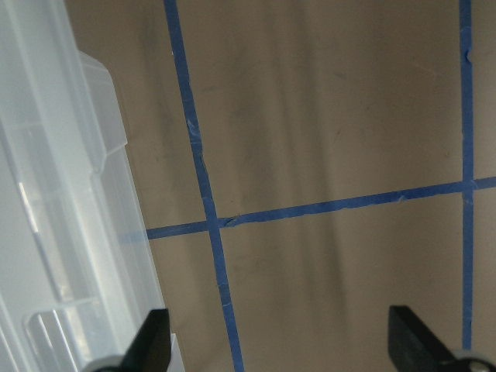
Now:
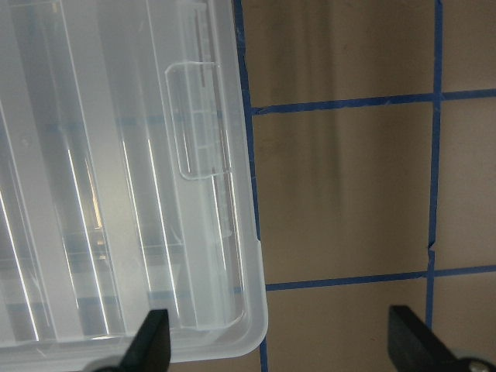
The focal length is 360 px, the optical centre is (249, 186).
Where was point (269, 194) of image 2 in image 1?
[251, 322]
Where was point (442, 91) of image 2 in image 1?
[475, 177]
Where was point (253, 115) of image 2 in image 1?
[221, 228]
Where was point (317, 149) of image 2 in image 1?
[310, 263]
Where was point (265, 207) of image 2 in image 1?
[248, 337]
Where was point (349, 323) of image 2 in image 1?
out of view
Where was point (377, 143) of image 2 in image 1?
[390, 250]
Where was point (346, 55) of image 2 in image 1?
[340, 142]
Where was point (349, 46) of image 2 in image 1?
[344, 130]
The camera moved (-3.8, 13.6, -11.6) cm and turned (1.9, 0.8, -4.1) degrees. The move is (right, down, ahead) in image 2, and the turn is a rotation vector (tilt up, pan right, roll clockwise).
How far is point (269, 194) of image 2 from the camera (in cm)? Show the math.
Same point in image 1: (251, 322)
Lens distortion: small
Without the rotation = (251, 322) rotated by (-1.9, -0.8, 4.1) degrees = (236, 335)
Shift in y = 335 - 194 = 141 px
Pixels from centre = 335 - 186 = 149 px
Depth = (focal length * move down - pixels from centre * move ahead) / shift = (360 * 13.6 - 149 * (-11.6)) / 141 = (4896 - (-1728.4)) / 141 = 6624.4 / 141 = 47.0 cm
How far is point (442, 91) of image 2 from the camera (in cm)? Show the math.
Same point in image 1: (475, 177)
Lens distortion: small
Without the rotation = (475, 177) rotated by (-1.9, -0.8, 4.1) degrees = (468, 205)
Shift in y = 205 - 91 = 114 px
Pixels from centre = 205 - 186 = 19 px
Depth = (focal length * move down - pixels from centre * move ahead) / shift = (360 * 13.6 - 19 * (-11.6)) / 114 = (4896 - (-220.4)) / 114 = 5116.4 / 114 = 44.9 cm
